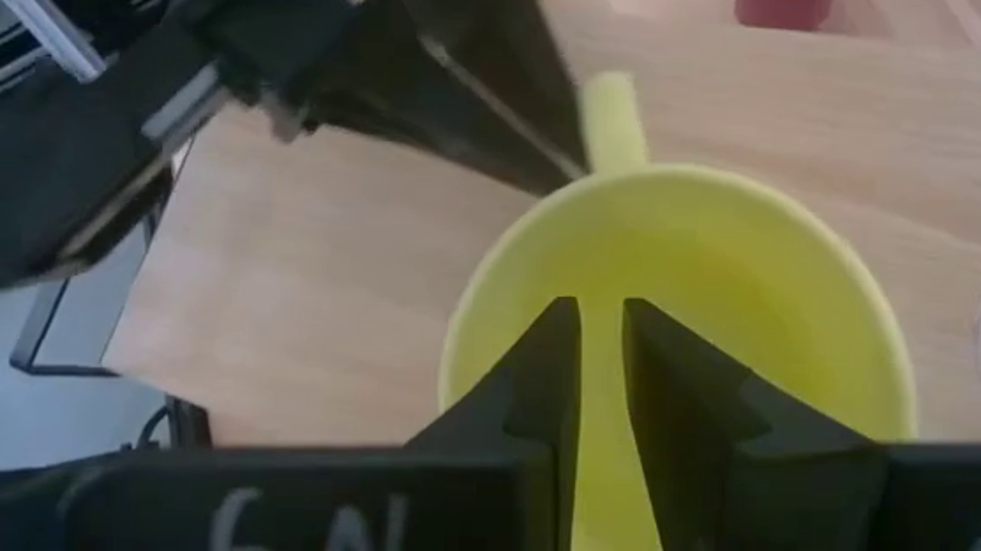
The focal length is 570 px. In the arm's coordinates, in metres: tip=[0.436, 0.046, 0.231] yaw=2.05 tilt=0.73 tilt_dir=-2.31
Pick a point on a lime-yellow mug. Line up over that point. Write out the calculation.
Lime-yellow mug: at (681, 235)
Going straight down, the gripper lands at: (667, 369)
Error right in the image: about 0.014 m
Error up in the image: about 0.022 m
Image right, in the arm's axes = (cos(yaw), sin(yaw)) = (cos(2.05), sin(2.05)) = (-0.461, 0.887)
Image up, in the arm's axes = (-sin(yaw), cos(yaw)) = (-0.887, -0.461)
Move = error right * image right + error up * image up = 0.014 * (-0.461, 0.887) + 0.022 * (-0.887, -0.461) = (-0.026, 0.002) m
Goal = tip + move = (0.436, 0.046) + (-0.026, 0.002) = (0.410, 0.048) m
Distance to move = sqrt((-0.026)^2 + 0.002^2) = 0.026 m
Lined up before moving (within 0.02 m)? 0.026 >= 0.02, so no
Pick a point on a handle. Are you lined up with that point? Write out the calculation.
Handle: at (611, 128)
Going straight down, the gripper lands at: (667, 369)
Error right in the image: about -0.001 m
Error up in the image: about 0.049 m
Image right, in the arm's axes = (cos(yaw), sin(yaw)) = (cos(2.05), sin(2.05)) = (-0.461, 0.887)
Image up, in the arm's axes = (-sin(yaw), cos(yaw)) = (-0.887, -0.461)
Move = error right * image right + error up * image up = -0.001 * (-0.461, 0.887) + 0.049 * (-0.887, -0.461) = (-0.043, -0.023) m
Goal = tip + move = (0.436, 0.046) + (-0.043, -0.023) = (0.393, 0.023) m
Distance to move = sqrt((-0.043)^2 + (-0.023)^2) = 0.049 m
Lined up (within 0.02 m)? 0.049 >= 0.02, so no
